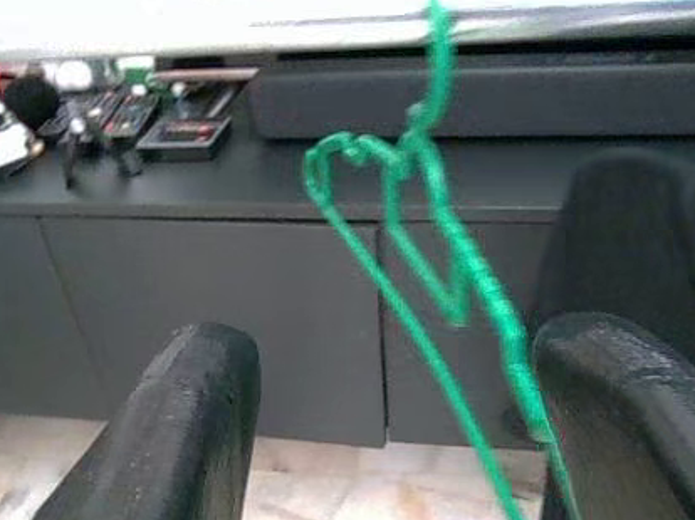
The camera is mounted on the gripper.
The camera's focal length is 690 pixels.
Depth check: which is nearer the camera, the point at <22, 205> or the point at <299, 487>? point at <22, 205>
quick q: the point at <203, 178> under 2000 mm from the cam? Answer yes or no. Yes
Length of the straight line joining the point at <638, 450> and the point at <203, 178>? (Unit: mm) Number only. 753
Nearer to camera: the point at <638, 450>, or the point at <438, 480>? point at <638, 450>
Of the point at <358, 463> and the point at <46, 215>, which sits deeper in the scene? point at <358, 463>
